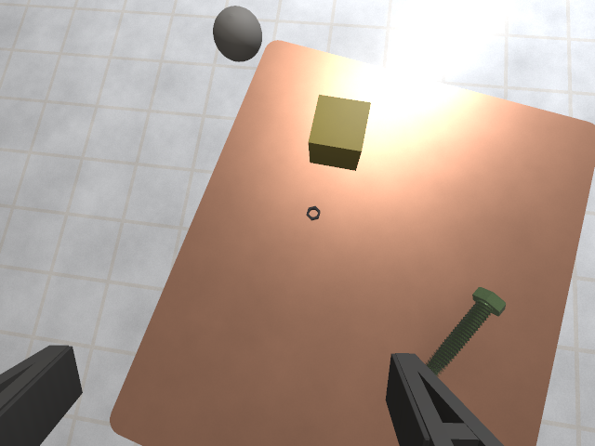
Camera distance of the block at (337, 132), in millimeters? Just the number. 225
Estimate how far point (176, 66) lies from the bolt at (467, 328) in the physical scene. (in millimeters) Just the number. 315
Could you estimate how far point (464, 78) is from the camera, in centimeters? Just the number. 27.0
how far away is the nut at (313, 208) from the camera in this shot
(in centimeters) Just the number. 25.0
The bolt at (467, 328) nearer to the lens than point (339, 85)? Yes
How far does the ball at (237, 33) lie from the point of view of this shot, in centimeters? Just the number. 25.0
